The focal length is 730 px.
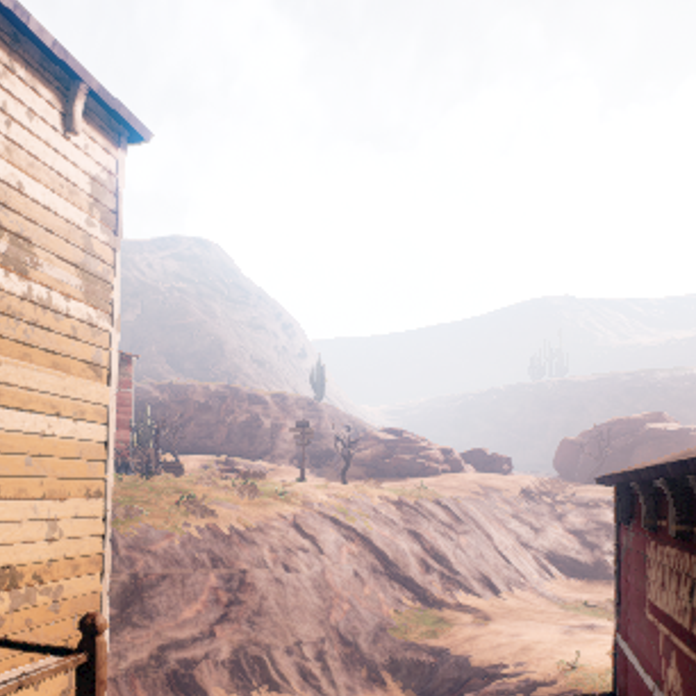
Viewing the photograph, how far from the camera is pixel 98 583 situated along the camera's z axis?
765cm

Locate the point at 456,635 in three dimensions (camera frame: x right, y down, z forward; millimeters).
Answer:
(3770, 10376, 26152)

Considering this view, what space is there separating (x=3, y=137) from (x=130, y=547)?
64.2 ft

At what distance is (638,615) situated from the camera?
342 inches

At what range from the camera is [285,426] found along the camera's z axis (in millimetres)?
58605

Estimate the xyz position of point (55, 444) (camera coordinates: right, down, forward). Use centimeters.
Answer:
(-301, 99, 703)

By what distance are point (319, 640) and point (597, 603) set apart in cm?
1304

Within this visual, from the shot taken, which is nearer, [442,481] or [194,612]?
[194,612]

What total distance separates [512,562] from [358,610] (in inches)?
488

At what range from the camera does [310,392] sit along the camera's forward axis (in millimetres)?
80019

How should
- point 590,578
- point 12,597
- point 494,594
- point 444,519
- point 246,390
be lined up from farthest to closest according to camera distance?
point 246,390
point 590,578
point 444,519
point 494,594
point 12,597

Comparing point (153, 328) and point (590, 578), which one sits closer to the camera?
point (590, 578)

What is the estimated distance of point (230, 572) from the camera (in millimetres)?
24888

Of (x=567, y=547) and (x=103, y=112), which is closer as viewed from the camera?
(x=103, y=112)

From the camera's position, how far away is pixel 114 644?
20.7 metres

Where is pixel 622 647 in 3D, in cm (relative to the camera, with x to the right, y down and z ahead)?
(340, 384, 965)

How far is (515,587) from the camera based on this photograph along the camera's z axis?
33151 mm

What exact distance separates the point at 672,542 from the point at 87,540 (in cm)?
570

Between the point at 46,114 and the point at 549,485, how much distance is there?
1838 inches

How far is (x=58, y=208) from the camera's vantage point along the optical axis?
7352 mm

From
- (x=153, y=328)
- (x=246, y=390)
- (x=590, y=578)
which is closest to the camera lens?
(x=590, y=578)

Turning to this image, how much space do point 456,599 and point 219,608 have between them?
1073 centimetres

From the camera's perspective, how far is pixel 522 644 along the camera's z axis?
24.4 metres
